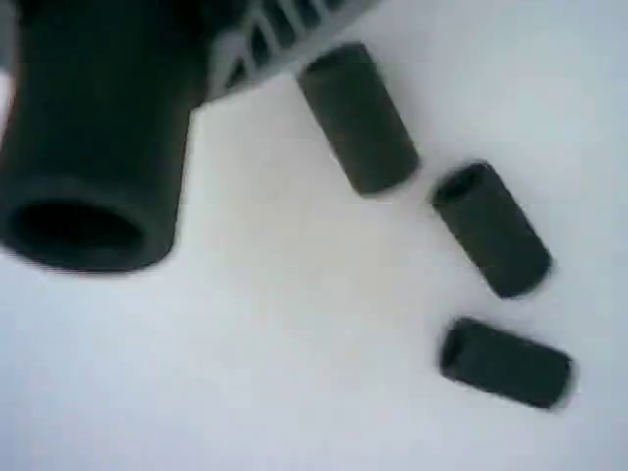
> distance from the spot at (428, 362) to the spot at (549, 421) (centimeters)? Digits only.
6.1
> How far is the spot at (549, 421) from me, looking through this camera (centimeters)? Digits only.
21.5
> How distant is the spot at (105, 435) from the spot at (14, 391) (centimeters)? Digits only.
5.7
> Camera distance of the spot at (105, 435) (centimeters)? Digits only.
21.8
